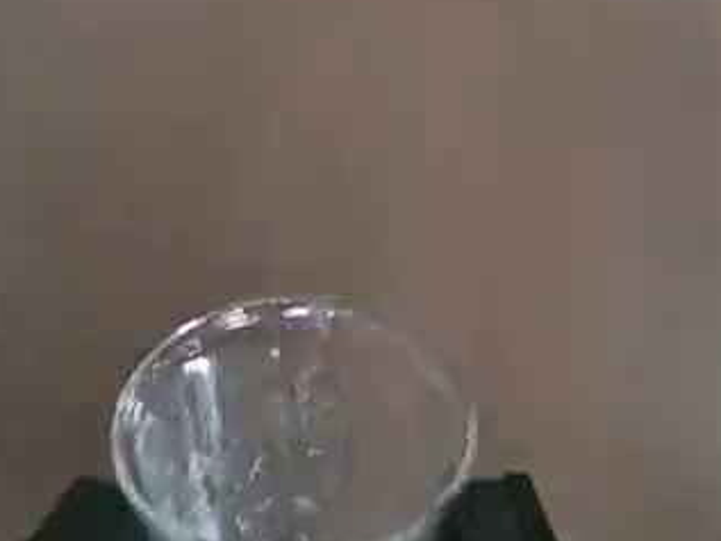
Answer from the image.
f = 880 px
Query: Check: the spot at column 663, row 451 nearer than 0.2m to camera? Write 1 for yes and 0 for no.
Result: 0
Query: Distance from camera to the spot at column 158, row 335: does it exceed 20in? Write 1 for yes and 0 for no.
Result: 0
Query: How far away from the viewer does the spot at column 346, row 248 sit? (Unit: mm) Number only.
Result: 360
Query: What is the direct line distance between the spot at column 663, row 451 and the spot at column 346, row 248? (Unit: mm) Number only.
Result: 205
